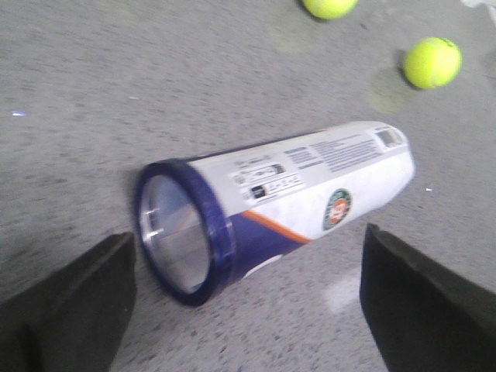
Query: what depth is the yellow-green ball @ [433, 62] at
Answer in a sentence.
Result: The yellow-green ball @ [433, 62] has a depth from the camera of 0.481 m.
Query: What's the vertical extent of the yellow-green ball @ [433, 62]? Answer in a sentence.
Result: As it sits, the yellow-green ball @ [433, 62] is 0.064 m tall.
